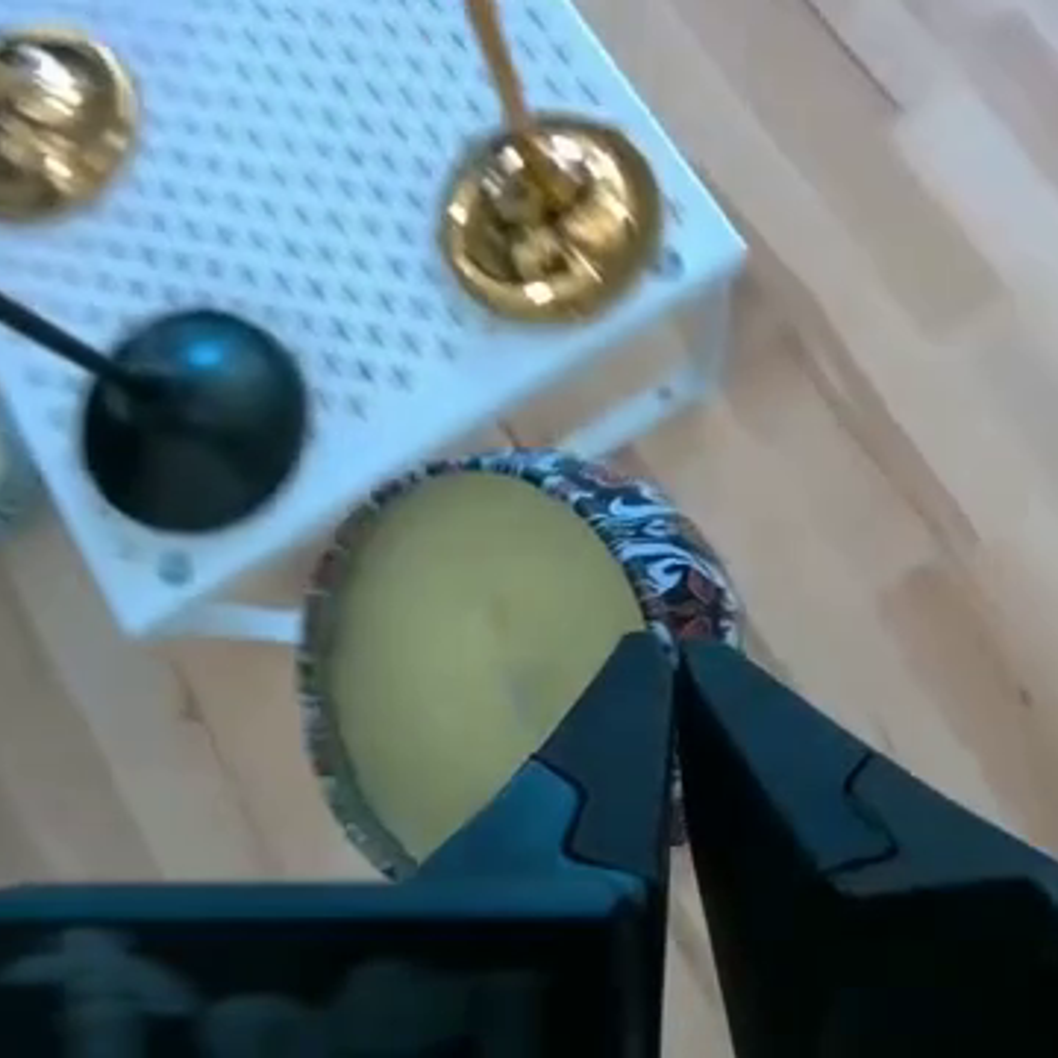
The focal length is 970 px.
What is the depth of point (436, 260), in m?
0.29
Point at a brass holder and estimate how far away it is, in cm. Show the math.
Location: (556, 204)
Opposite edges: (470, 156), (654, 178)
Apparent span = sqrt((654 - 470)^2 + (178 - 156)^2) = 185 px
Real span ≈ 5.6 cm
Depth = focal length * real span / apparent span = 970 * 5.6 / 185 = 29.4 cm
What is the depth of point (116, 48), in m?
0.31
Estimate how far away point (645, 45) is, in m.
0.45
